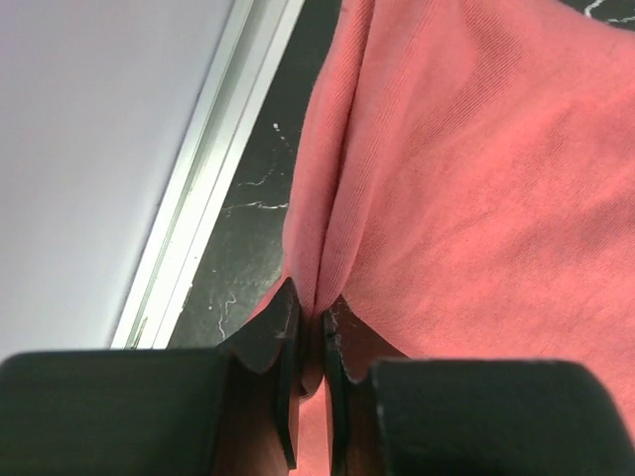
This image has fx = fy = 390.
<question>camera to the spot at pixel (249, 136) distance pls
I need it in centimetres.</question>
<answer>17.9 centimetres</answer>
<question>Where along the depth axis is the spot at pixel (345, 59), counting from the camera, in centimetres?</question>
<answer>10.5 centimetres</answer>
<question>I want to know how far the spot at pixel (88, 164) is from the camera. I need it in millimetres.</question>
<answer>144 millimetres</answer>
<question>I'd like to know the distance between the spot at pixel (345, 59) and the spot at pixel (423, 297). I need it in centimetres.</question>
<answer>8.5 centimetres</answer>
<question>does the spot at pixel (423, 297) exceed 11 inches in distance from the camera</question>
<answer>no</answer>
